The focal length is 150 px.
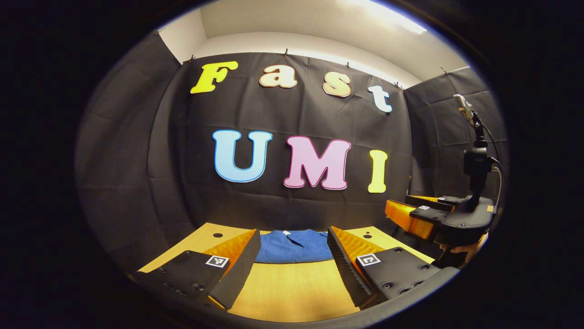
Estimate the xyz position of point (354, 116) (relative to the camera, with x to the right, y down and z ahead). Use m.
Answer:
(0.325, -0.300, 0.657)

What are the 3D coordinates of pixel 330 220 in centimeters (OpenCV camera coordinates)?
(19.3, 29.4, 65.8)

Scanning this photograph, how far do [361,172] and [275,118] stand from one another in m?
0.502

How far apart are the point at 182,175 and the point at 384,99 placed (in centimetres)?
121.9

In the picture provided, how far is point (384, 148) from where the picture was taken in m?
0.679

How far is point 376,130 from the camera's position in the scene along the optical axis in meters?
0.686

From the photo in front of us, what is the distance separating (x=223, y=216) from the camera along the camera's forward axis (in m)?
0.607

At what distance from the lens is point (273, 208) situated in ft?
2.076

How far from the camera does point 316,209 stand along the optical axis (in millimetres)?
647

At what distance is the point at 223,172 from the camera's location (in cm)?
58.8

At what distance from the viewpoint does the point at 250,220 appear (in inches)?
24.52

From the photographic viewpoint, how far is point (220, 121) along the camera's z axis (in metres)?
0.589

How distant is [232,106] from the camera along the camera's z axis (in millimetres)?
592

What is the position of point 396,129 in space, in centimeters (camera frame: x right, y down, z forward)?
(62.3, -26.3, 67.0)

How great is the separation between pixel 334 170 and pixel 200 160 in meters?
0.618

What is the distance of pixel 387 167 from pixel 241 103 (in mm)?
836

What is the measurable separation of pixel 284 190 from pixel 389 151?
623 millimetres

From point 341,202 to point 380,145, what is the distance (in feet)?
1.343
